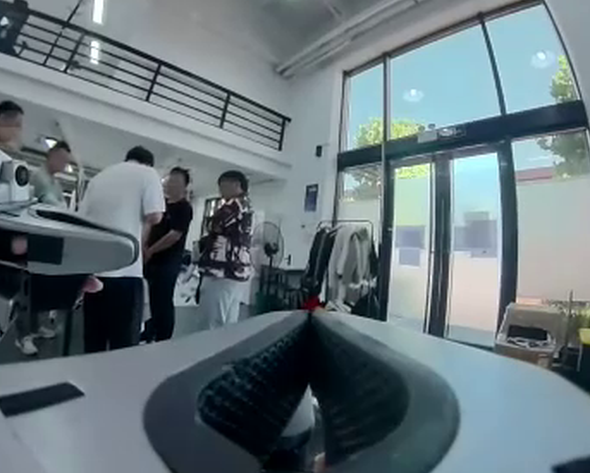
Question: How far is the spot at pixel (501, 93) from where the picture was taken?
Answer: 2566 mm

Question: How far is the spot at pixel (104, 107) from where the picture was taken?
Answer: 3421 mm

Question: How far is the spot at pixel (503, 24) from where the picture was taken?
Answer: 2396 mm

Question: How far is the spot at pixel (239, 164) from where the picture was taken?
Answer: 5031 mm

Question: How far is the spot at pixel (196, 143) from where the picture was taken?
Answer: 4472 mm

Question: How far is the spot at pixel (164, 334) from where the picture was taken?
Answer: 2503 mm

